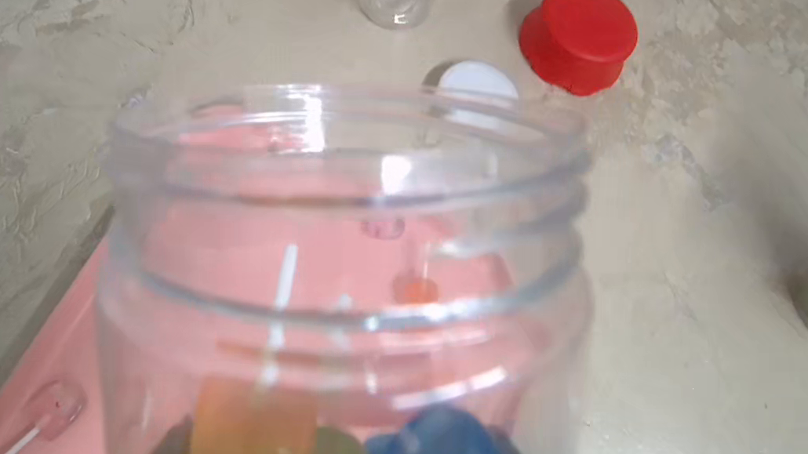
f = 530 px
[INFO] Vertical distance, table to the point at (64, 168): 0.0cm.
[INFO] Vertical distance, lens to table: 28.0cm.
